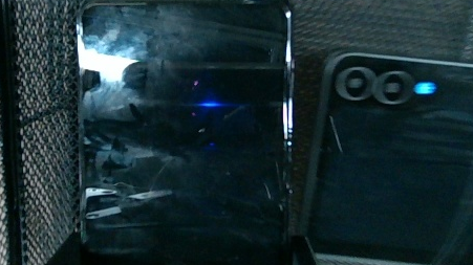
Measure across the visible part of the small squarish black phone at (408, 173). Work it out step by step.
Physical size ≈ 7.9 cm
Edge pixels: (395, 260), (426, 60)
Size in pixels = √((426 − 395)² + (260 − 60)²) = 202 px
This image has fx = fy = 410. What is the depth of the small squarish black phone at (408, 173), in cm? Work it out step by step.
Distance = focal length × physical size ÷ size in pixels = 410 × 7.9 ÷ 202 = 16.0 cm
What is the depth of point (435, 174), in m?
0.150
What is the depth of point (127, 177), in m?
0.140
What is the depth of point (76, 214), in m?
0.253
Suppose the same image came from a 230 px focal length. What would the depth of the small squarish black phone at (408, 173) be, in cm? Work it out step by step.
Distance = focal length × physical size ÷ size in pixels = 230 × 7.9 ÷ 202 = 9.0 cm
